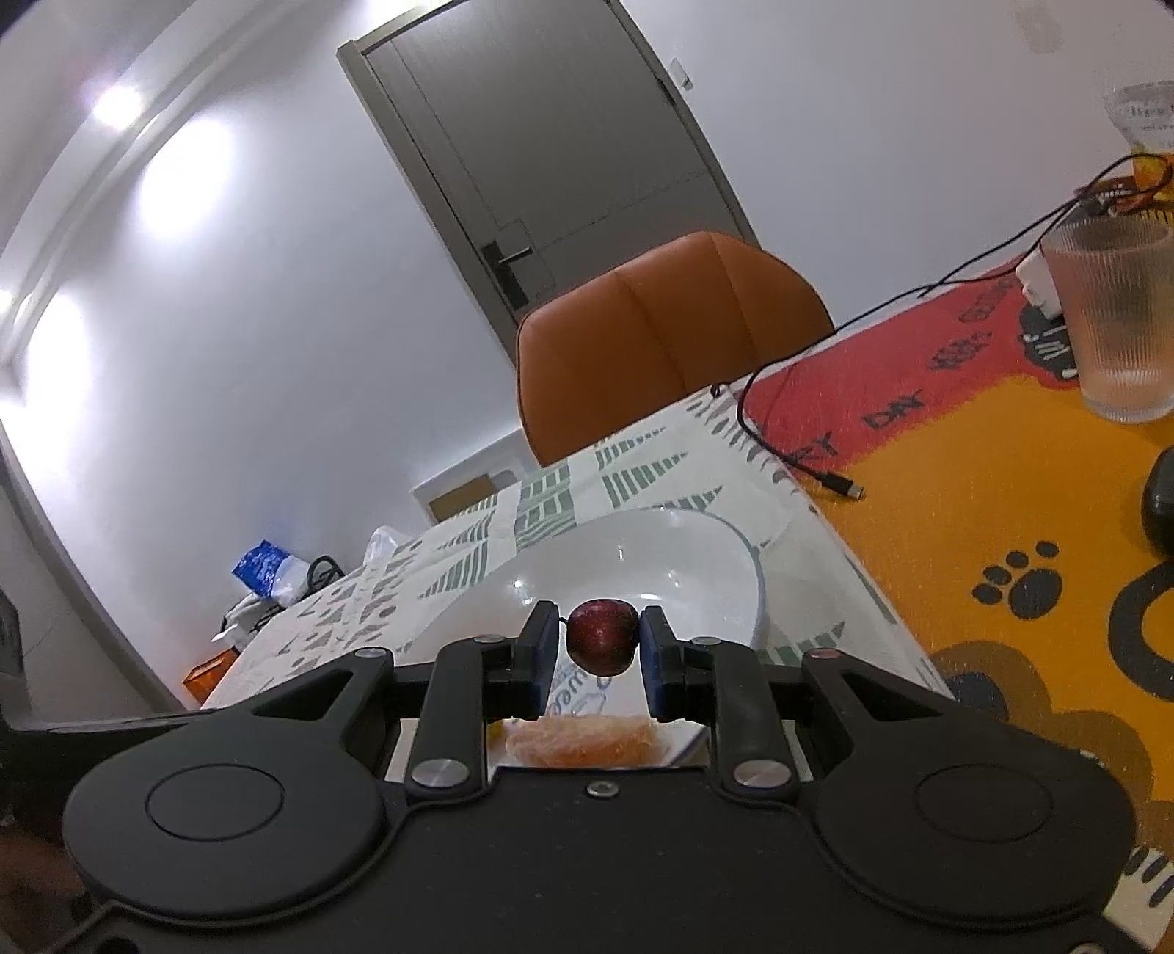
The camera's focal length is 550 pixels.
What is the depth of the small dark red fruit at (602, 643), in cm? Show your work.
Actual span ~ 1.9 cm
Opposite edges: (602, 599), (602, 678)
Span in the image = 678 - 599 = 79 px
Depth = focal length * actual span / span in the image = 550 * 1.9 / 79 = 13.2 cm
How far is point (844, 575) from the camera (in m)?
0.21
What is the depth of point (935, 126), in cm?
55.9
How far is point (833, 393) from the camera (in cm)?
40.6
